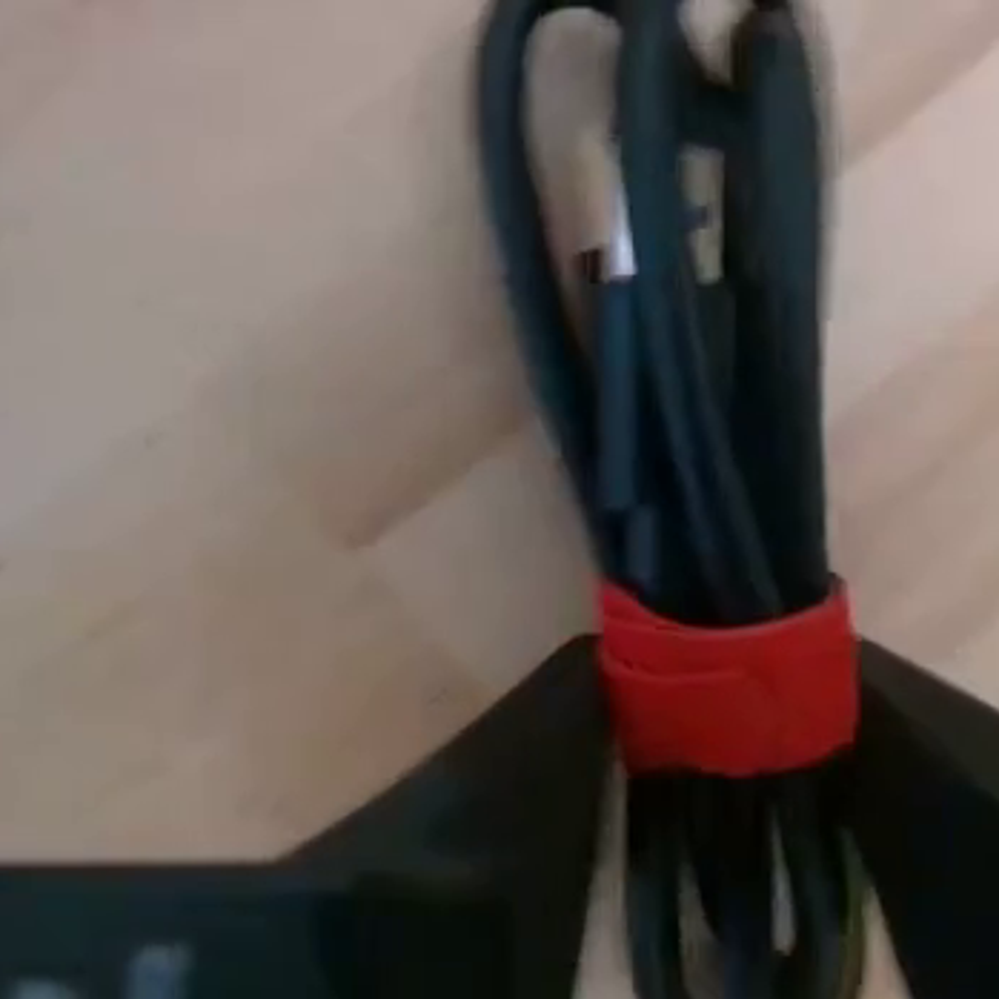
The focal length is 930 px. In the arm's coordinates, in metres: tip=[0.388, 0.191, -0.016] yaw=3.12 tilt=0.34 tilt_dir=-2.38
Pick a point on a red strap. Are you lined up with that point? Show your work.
Red strap: at (731, 699)
Where the gripper would land: (726, 685)
Gap right in the picture ≈ -0.009 m
Gap up in the picture ≈ 0.007 m
Picture right, in the arm's axes = (cos(yaw), sin(yaw)) = (cos(3.12), sin(3.12)) = (-1.000, 0.022)
Picture up, in the arm's axes = (-sin(yaw), cos(yaw)) = (-0.022, -1.000)
Move = gap right * picture right + gap up * picture up = -0.009 * (-1.000, 0.022) + 0.007 * (-0.022, -1.000) = (0.009, -0.007) m
Target = tip + move = (0.388, 0.191) + (0.009, -0.007) = (0.397, 0.184) m
Length of the move = sqrt(0.009^2 + (-0.007)^2) = 0.011 m
Lined up (within 0.02 m)? 0.011 < 0.02, so yes
